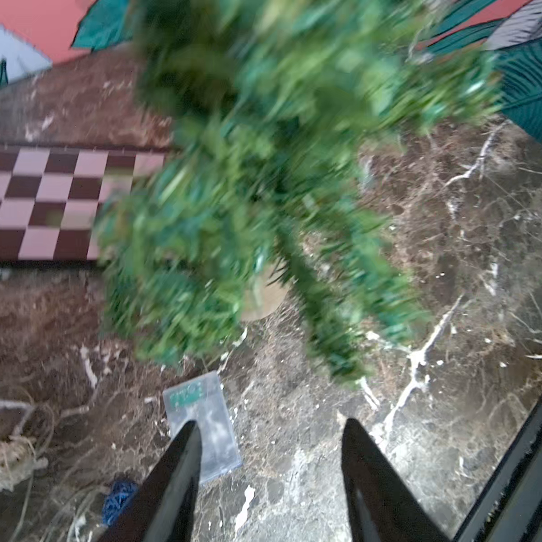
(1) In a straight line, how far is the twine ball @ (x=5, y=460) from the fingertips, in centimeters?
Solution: 26.9 centimeters
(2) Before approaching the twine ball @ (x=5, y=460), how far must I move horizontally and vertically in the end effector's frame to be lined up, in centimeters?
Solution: left: 20.7 centimeters; down: 14.9 centimeters
